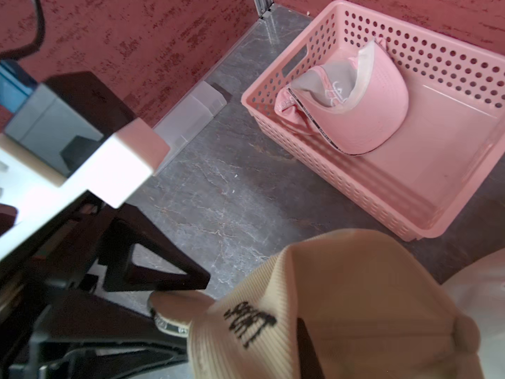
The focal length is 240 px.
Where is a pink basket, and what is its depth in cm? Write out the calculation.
Pixel: (475, 92)
Opposite edges: (307, 27), (491, 168)
Apparent size = sqrt((491 - 307)**2 + (168 - 27)**2) = 232 px
Real size ~ 34.7 cm
Distance = focal length * real size / apparent size = 240 * 34.7 / 232 = 35.9 cm
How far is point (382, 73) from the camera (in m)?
0.388
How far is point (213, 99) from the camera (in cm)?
48.8
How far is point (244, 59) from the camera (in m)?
0.546
